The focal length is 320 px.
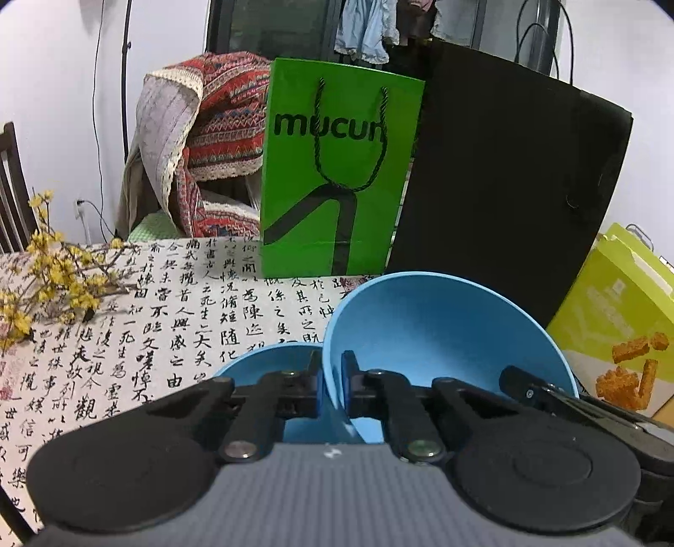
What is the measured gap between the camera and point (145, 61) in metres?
1.05

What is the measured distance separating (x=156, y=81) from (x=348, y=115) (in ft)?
2.63

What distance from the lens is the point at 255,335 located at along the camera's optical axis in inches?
13.37

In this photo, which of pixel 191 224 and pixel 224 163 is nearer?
pixel 191 224

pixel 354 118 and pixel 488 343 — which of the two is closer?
pixel 488 343

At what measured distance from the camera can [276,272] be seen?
0.42 metres

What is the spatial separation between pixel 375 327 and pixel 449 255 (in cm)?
24.7

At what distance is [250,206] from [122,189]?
1.674ft

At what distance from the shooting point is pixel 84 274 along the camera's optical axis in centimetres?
31.6

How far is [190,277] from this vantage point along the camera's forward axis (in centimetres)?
40.3

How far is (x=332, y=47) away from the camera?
4.747 ft

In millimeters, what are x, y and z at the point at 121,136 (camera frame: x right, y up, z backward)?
(-1078, 728, -1210)

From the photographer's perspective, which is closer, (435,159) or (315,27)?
(435,159)

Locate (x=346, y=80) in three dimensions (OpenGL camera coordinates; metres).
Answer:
(0.013, 0.215, -0.291)

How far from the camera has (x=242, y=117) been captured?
0.78 metres

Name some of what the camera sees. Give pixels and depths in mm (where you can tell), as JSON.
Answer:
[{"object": "tall black bag", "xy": [506, 189], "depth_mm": 329}, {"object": "calligraphy tablecloth", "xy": [169, 320], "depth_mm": 334}, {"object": "large blue bowl", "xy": [442, 337], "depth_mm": 218}, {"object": "green paper bag", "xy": [341, 168], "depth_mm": 352}, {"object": "yellow-green snack box", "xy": [611, 316]}, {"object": "cloth-draped chair", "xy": [198, 139], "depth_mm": 784}]

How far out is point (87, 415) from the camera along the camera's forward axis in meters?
0.21

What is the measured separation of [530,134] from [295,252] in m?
0.33
